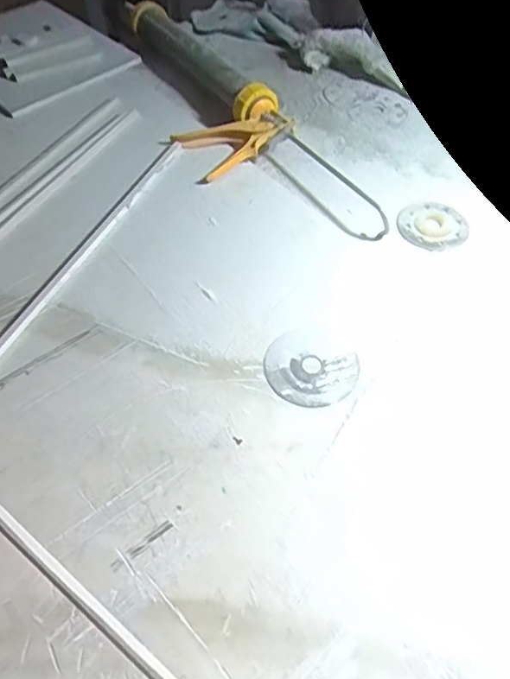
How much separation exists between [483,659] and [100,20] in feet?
6.234

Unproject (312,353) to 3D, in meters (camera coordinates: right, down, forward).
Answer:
(0.060, 0.015, 0.571)

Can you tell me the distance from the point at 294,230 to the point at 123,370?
0.279 meters

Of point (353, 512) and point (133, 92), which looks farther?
point (133, 92)

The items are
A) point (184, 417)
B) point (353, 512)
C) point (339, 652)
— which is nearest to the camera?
point (339, 652)

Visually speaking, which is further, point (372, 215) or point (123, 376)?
point (372, 215)

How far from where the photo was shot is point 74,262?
2.103ft

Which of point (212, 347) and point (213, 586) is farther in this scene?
point (212, 347)

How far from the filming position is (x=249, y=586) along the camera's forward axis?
1.460ft

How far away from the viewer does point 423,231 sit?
688 millimetres

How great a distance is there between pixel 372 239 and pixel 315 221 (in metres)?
0.076

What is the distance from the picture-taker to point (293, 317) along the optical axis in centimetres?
60.0

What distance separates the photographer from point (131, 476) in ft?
1.641

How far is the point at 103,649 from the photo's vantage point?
1.382ft

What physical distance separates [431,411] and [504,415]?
0.073 metres

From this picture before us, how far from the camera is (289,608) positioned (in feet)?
1.429

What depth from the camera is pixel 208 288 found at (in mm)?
630

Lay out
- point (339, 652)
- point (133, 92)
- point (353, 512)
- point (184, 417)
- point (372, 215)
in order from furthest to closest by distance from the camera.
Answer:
1. point (133, 92)
2. point (372, 215)
3. point (184, 417)
4. point (353, 512)
5. point (339, 652)

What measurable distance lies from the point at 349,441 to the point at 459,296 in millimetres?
236

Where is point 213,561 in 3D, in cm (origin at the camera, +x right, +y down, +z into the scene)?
(-3.5, 18.4, 45.6)

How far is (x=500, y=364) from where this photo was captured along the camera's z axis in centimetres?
57.4

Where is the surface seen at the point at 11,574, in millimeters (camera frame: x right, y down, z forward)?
(-198, 191, 453)

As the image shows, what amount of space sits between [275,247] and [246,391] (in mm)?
204
